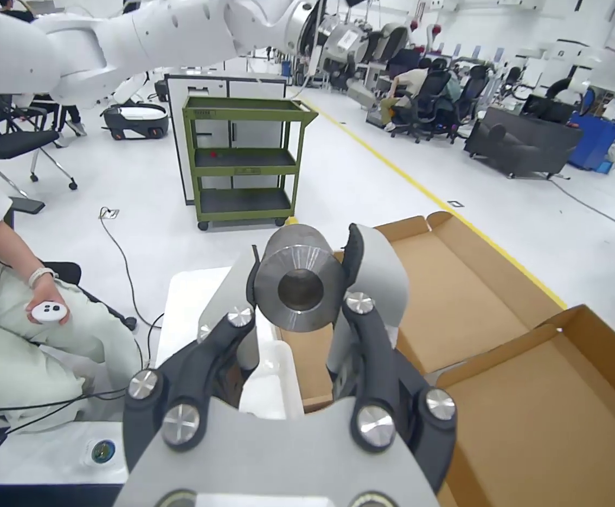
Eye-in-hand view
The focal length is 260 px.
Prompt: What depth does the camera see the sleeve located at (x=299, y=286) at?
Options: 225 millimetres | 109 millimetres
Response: 109 millimetres

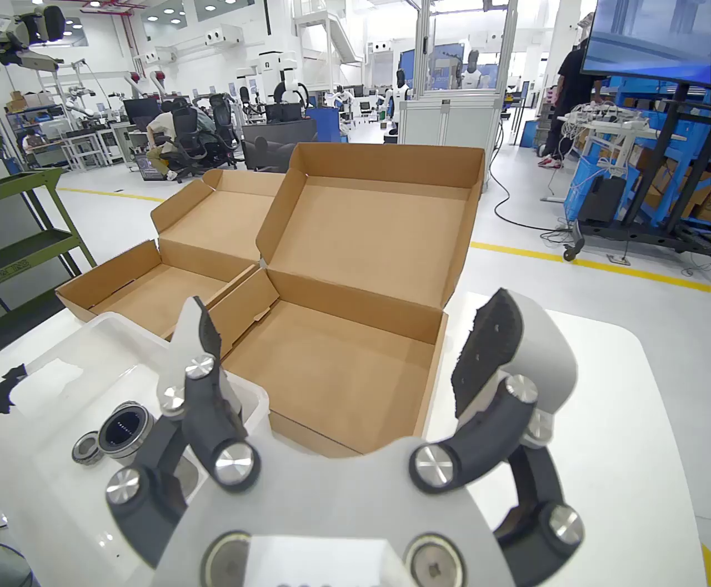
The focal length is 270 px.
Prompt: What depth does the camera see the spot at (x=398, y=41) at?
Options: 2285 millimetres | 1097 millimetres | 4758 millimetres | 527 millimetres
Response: 4758 millimetres

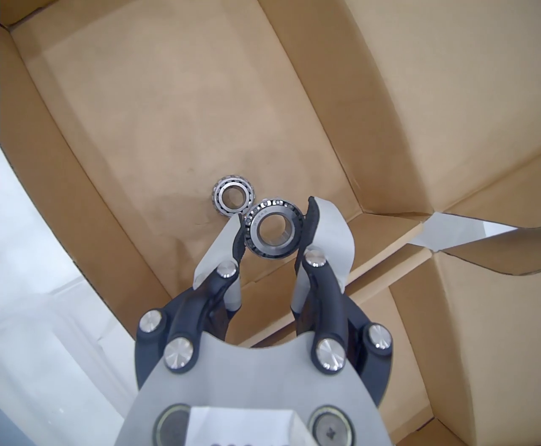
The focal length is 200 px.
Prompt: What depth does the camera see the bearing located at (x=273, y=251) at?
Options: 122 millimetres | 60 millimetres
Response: 122 millimetres

